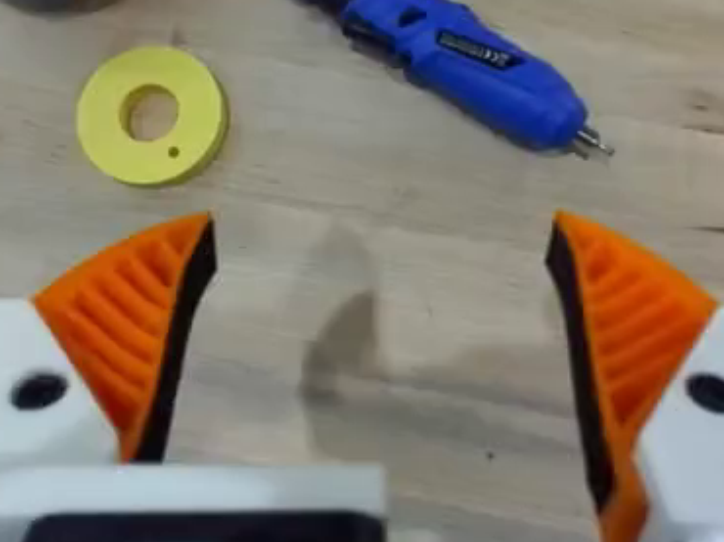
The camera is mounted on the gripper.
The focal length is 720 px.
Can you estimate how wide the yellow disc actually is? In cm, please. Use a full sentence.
The real width of the yellow disc is roughly 9.1 cm.
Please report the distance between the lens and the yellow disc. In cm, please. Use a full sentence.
The yellow disc appears at a camera distance of 42.8 cm.
